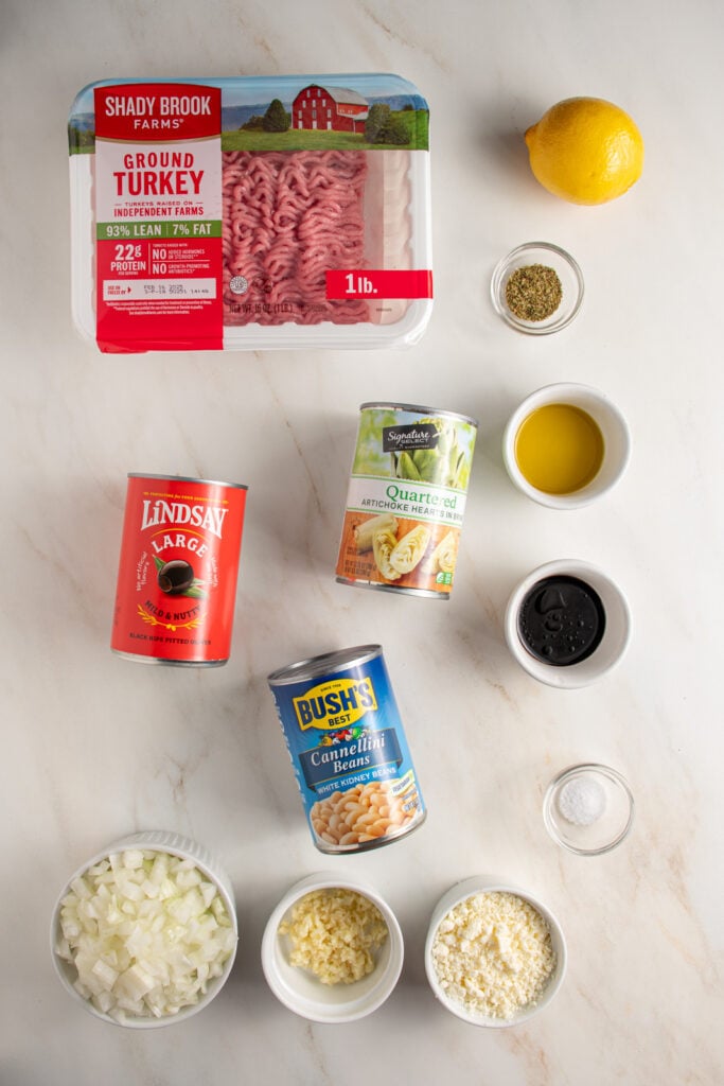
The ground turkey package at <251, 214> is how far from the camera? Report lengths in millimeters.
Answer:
Estimated at 683 millimeters.
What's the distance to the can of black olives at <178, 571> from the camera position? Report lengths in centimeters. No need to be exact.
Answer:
I'd estimate 65 centimeters.
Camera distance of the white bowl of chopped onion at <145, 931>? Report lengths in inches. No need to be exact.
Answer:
Looks like 26 inches.
